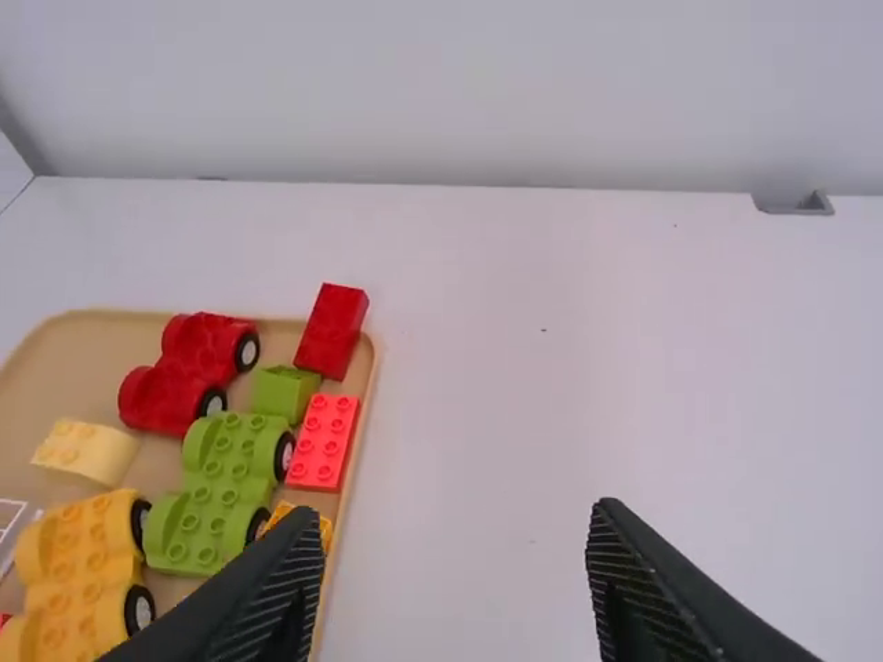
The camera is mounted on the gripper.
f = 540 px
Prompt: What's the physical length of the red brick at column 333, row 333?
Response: 6.3cm

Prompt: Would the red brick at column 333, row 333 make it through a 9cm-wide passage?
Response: Yes

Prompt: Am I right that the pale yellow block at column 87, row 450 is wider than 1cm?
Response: Yes

